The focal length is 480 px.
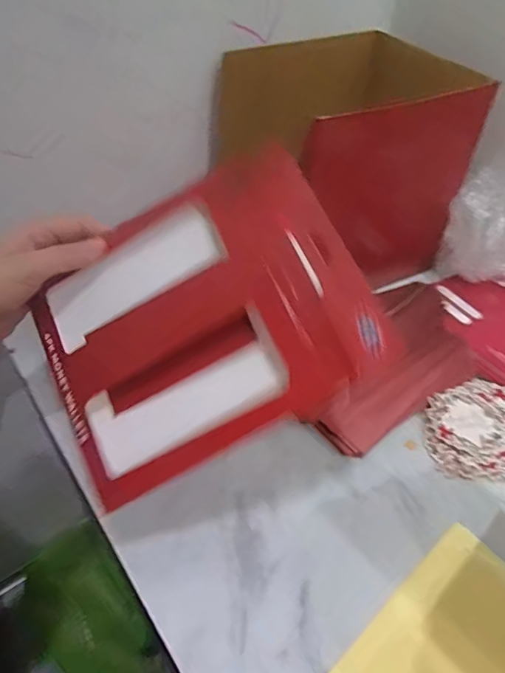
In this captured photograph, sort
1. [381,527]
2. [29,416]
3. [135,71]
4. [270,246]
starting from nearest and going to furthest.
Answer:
1. [270,246]
2. [381,527]
3. [135,71]
4. [29,416]

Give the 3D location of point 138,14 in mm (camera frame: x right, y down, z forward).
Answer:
(-104, -293, 437)

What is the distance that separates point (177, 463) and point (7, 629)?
2.414ft

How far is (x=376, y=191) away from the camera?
588 millimetres

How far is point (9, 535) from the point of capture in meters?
0.85

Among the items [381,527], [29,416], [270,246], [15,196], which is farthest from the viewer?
[29,416]

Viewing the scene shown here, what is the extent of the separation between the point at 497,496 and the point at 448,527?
57mm

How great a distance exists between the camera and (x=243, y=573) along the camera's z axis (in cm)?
38.3

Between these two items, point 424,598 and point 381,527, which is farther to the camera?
point 381,527

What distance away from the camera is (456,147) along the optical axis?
55.7cm

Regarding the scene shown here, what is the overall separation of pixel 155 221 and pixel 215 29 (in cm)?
30.2

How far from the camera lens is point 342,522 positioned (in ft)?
1.36

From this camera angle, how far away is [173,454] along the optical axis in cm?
32.3

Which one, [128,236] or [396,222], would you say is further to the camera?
[396,222]

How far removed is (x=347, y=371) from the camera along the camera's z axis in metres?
0.29

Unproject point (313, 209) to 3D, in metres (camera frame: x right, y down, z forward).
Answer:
(0.042, -0.089, 0.335)

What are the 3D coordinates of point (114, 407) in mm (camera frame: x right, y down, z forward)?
(-104, 53, 360)

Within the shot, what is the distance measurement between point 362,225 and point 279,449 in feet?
1.04

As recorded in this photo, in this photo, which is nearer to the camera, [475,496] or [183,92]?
[475,496]

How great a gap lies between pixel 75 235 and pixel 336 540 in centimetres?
32.5

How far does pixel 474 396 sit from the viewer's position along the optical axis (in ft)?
1.61

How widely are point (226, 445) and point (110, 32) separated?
376 mm

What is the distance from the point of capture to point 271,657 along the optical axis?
34.3 cm
